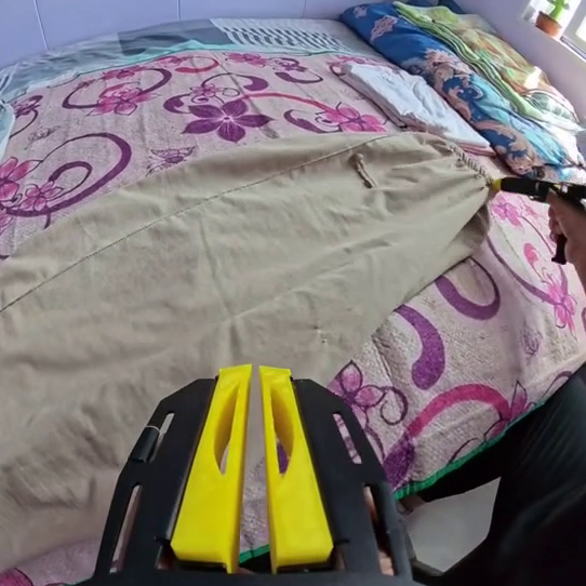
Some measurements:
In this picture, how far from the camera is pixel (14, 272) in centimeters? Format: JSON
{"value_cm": 26.7}
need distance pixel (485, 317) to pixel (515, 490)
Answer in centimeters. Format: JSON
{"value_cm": 30.0}
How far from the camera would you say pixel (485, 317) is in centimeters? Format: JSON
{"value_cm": 42.0}
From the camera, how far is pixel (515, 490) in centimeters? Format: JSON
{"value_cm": 36.4}
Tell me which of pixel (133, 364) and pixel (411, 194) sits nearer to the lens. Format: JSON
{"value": "pixel (133, 364)"}
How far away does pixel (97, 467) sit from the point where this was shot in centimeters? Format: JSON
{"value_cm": 21.6}
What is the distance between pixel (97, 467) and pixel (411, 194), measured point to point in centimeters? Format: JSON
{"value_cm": 58.2}
